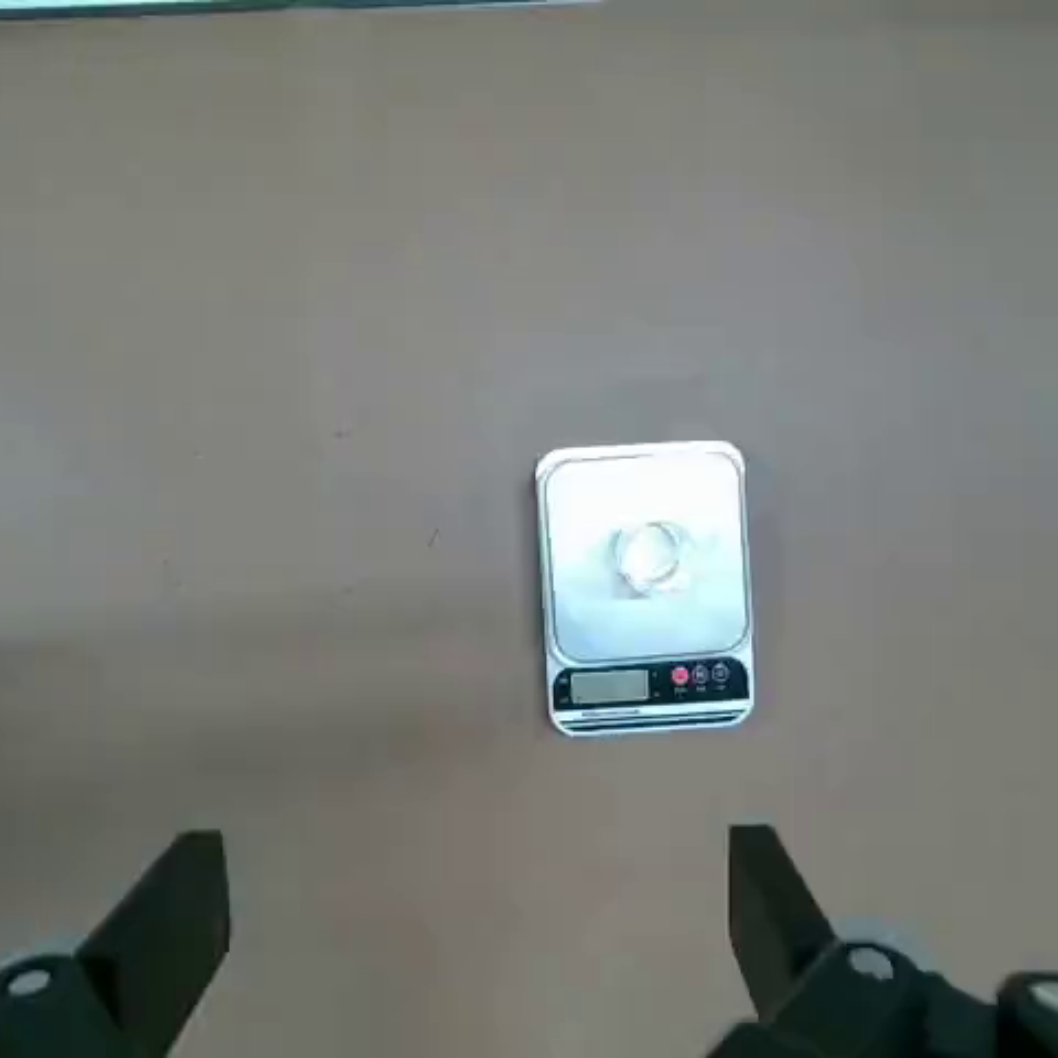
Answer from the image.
Tell me how long the scale located at <644, 541> is, end to end.
A) 7.9 inches B) 19.0 inches C) 12.3 inches
Answer: A)
Could you estimate how far the scale located at <644, 541> is from the camera?
A) 101.8 inches B) 38.0 inches C) 23.2 inches D) 62.2 inches
Answer: C)
For a two-finger grasp, how wide is the scale located at <644, 541>?
A) 8.5 inches B) 5.6 inches
Answer: B)
